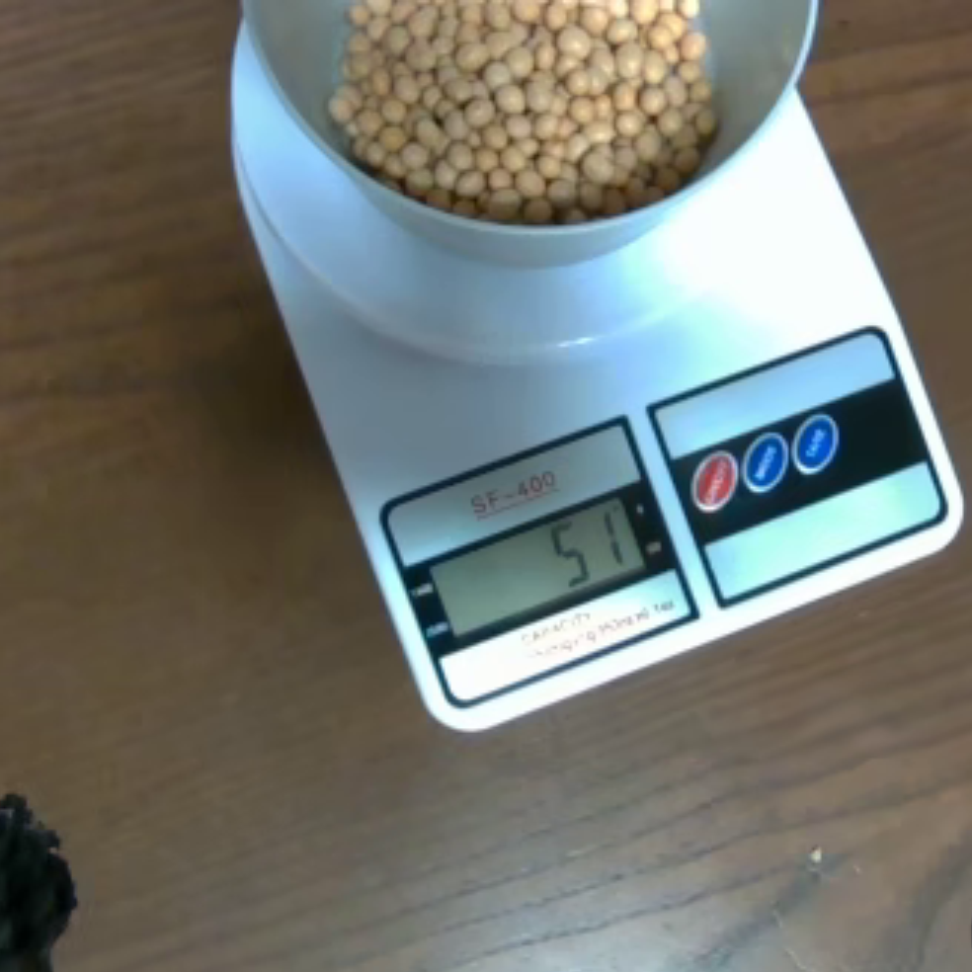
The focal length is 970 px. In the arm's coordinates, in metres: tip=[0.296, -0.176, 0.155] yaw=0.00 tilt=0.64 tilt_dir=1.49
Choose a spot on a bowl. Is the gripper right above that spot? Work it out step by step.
Bowl: pixel (499, 247)
Where the gripper would land: (492, 771)
Error right in the image ≈ -0.001 m
Error up in the image ≈ 0.111 m
Image right, in the arm's axes = (cos(yaw), sin(yaw)) = (cos(0.00), sin(0.00)) = (1.000, 0.000)
Image up, in the arm's axes = (-sin(yaw), cos(yaw)) = (0.000, 1.000)
Move = error right * image right + error up * image up = -0.001 * (1.000, 0.000) + 0.111 * (0.000, 1.000) = (-0.001, 0.111) m
New position = tip + move = (0.296, -0.176) + (-0.001, 0.111) = (0.295, -0.065) m
Length of the move = sqrt((-0.001)^2 + 0.111^2) = 0.111 m
Lined up (within 0.02 m)? 0.111 >= 0.02, so no
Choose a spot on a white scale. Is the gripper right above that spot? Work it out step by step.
White scale: pixel (635, 443)
Where the gripper would land: (492, 771)
Error right in the image ≈ 0.036 m
Error up in the image ≈ 0.085 m
Image right, in the arm's axes = (cos(yaw), sin(yaw)) = (cos(0.00), sin(0.00)) = (1.000, 0.000)
Image up, in the arm's axes = (-sin(yaw), cos(yaw)) = (0.000, 1.000)
Move = error right * image right + error up * image up = 0.036 * (1.000, 0.000) + 0.085 * (0.000, 1.000) = (0.036, 0.085) m
New position = tip + move = (0.296, -0.176) + (0.036, 0.085) = (0.332, -0.091) m
Length of the move = sqrt(0.036^2 + 0.085^2) = 0.092 m
Lined up (within 0.02 m)? 0.092 >= 0.02, so no
